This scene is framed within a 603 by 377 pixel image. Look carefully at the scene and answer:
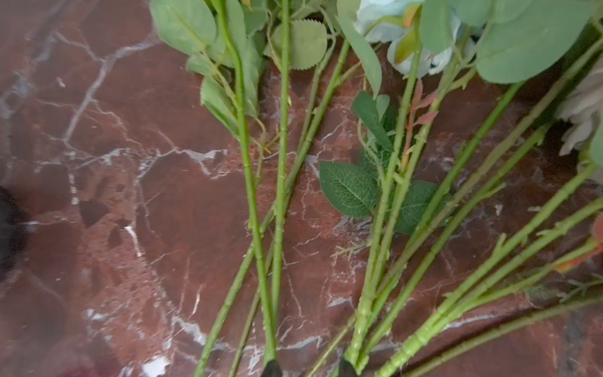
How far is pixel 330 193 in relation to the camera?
0.17 meters

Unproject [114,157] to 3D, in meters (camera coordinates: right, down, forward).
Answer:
(-0.159, -0.023, 0.243)

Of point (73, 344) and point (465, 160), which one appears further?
point (73, 344)

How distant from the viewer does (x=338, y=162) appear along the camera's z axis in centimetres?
19.8

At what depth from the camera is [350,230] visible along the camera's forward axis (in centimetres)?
18.6

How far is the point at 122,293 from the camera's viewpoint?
0.21m

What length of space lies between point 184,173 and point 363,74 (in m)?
0.15

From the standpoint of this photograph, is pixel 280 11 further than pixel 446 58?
Yes

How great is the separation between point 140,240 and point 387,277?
188 millimetres

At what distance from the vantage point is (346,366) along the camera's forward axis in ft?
0.28

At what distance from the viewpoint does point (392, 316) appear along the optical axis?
0.16 metres

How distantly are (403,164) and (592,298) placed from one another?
0.392 feet

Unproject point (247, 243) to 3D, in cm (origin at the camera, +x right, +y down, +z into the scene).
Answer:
(-3.9, 3.8, 20.0)

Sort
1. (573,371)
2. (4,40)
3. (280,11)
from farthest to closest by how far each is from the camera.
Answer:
(4,40) > (280,11) > (573,371)

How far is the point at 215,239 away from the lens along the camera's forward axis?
0.21 metres

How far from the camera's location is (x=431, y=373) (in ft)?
0.51

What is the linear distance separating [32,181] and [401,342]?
33.3 cm

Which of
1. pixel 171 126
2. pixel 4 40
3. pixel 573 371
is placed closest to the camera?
pixel 573 371

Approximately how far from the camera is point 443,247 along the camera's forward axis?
0.17 meters

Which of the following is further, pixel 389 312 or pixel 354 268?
pixel 354 268

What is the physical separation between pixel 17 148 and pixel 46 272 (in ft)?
0.39

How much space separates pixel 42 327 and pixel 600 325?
1.268 feet

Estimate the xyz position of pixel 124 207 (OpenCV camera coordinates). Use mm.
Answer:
(-145, 15, 230)
